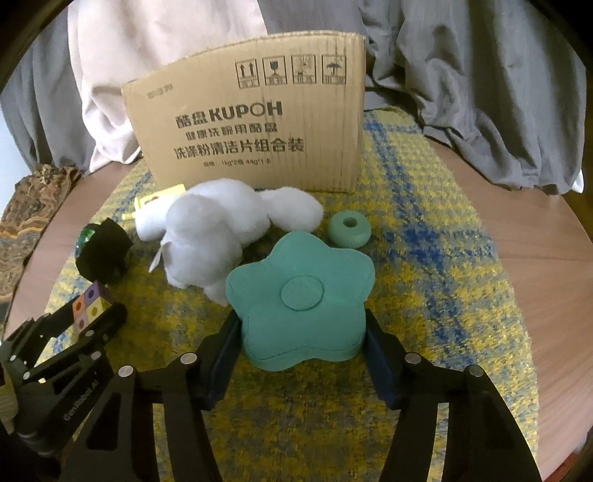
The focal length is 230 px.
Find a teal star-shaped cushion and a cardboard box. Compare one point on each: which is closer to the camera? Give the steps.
Teal star-shaped cushion: pixel (297, 301), depth ≈ 10.4 cm
Cardboard box: pixel (268, 111), depth ≈ 15.5 cm
Compare the depths: 10.4 < 15.5
Closer to the camera: teal star-shaped cushion
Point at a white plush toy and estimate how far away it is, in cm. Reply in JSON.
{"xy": [204, 226], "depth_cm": 12.4}
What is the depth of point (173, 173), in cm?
21.6
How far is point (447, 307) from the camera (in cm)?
13.5
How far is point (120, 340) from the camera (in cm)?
13.1
